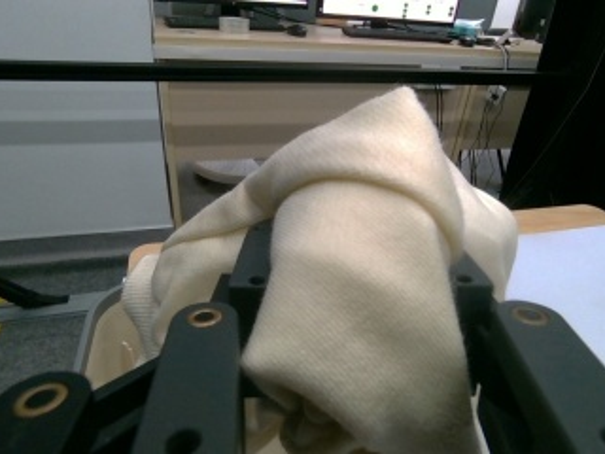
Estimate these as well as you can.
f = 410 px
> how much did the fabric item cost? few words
Can't tell from a photo.
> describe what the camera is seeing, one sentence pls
A black gripper is holding a bunched cream-colored fabric item, with a desk and computer monitors in the background.
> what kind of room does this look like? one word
Office
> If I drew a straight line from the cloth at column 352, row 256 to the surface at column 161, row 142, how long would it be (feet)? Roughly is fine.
5 ft.
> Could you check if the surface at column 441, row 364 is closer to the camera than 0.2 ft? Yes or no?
No.
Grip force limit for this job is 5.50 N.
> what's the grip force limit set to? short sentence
The grip force limit is 5.50 N.
